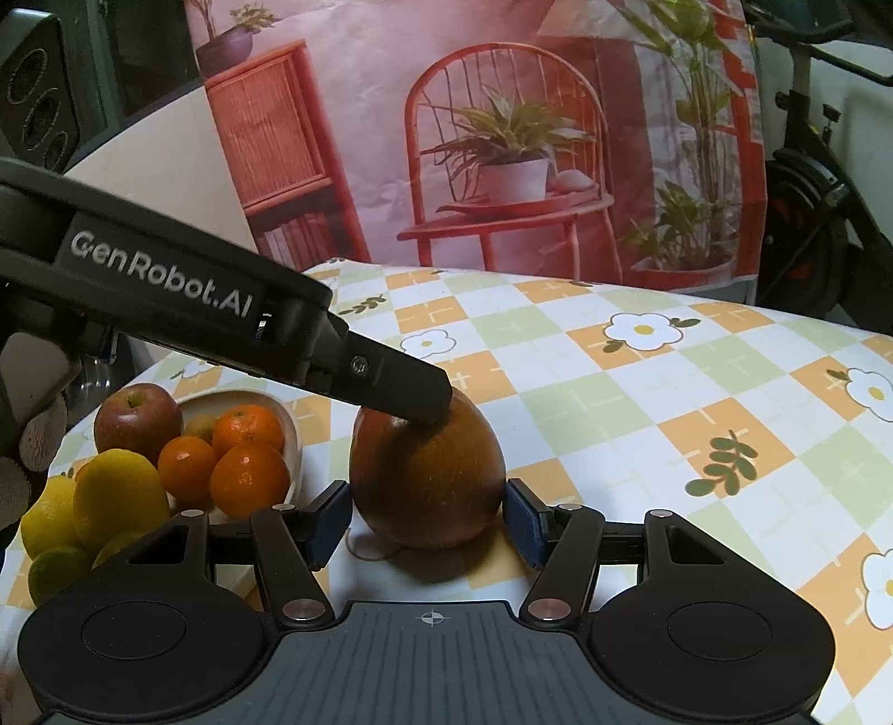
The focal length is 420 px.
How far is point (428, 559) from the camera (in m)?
0.157
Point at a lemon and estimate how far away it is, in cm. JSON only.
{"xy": [119, 494], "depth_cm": 14.8}
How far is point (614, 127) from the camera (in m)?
0.665
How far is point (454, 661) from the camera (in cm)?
4.5
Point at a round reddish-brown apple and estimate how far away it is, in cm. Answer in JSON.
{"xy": [426, 487], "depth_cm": 12.5}
